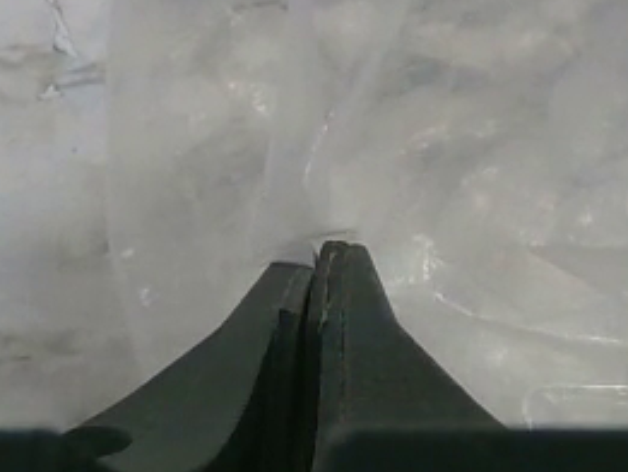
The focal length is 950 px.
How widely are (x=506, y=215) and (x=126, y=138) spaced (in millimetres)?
98

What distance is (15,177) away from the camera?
0.577 ft

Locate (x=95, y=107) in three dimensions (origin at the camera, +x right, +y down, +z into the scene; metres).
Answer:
(-0.042, -0.025, 0.182)

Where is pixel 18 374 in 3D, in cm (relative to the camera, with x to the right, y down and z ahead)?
(-5.3, 2.4, 17.4)

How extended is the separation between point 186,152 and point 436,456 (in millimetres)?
162

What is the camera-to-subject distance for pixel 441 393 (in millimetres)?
88

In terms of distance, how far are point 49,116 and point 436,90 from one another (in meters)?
0.091

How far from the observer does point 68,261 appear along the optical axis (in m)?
0.179

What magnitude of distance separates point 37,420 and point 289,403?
10.2 centimetres

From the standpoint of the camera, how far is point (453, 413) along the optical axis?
0.270ft

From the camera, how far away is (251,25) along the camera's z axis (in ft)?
0.656

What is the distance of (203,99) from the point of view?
19.3 cm

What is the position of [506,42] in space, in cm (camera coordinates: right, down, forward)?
(4.8, -4.8, 23.1)

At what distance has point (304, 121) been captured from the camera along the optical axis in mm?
205

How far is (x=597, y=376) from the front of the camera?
0.239 metres

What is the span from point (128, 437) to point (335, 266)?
6.0 cm

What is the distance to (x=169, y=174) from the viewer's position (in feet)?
0.620
